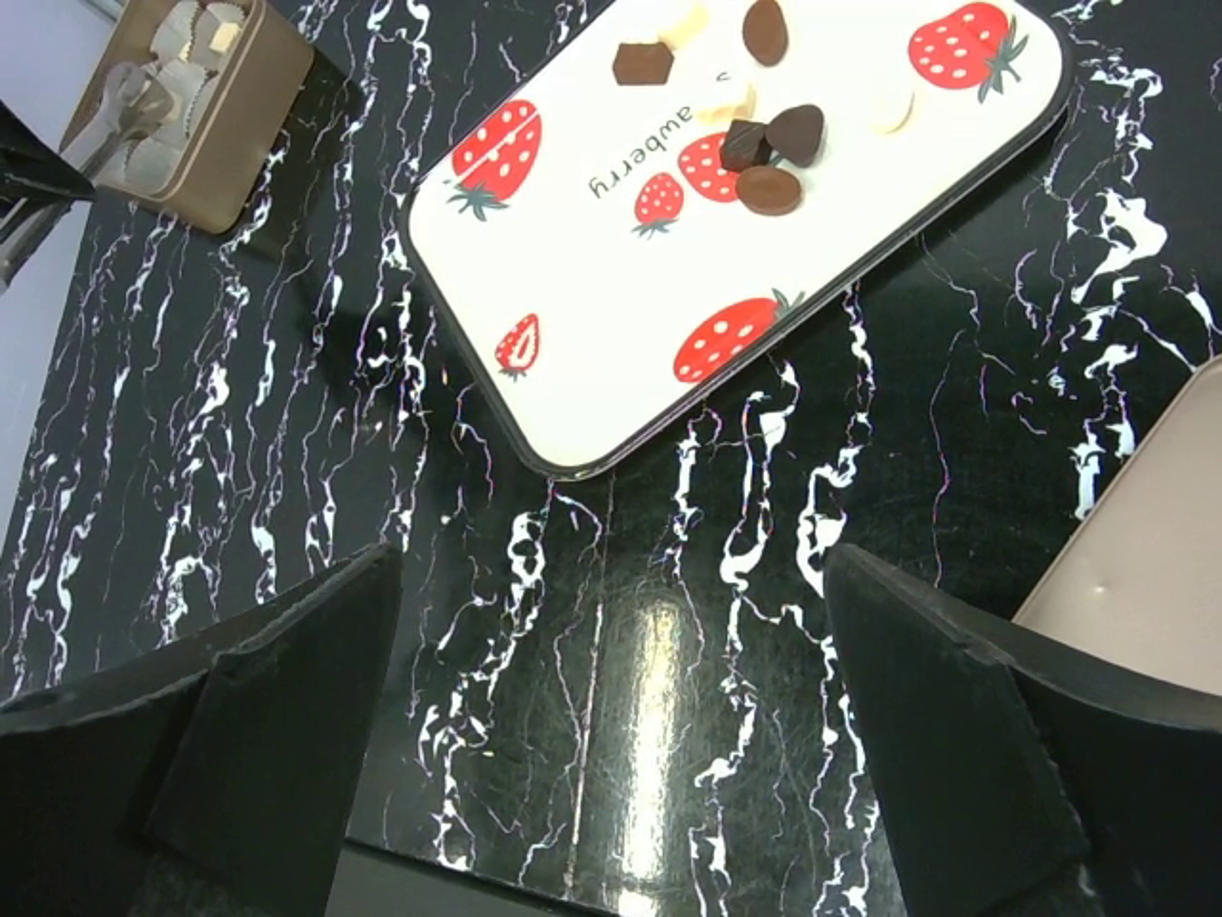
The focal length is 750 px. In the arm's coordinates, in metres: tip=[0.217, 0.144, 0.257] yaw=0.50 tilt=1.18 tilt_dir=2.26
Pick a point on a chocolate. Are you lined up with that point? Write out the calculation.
Chocolate: at (642, 65)
Where the gripper would land if it went straight down: (829, 628)
Gap right in the image: about -0.083 m
Gap up in the image: about 0.348 m
Image right, in the arm's axes = (cos(yaw), sin(yaw)) = (cos(0.50), sin(0.50)) = (0.878, 0.479)
Image up, in the arm's axes = (-sin(yaw), cos(yaw)) = (-0.479, 0.878)
Move = gap right * image right + gap up * image up = -0.083 * (0.878, 0.479) + 0.348 * (-0.479, 0.878) = (-0.240, 0.266) m
Goal = tip + move = (0.217, 0.144) + (-0.240, 0.266) = (-0.023, 0.410) m
Length of the move = sqrt((-0.240)^2 + 0.266^2) = 0.358 m
Lined up (within 0.02 m)? 0.358 >= 0.02, so no
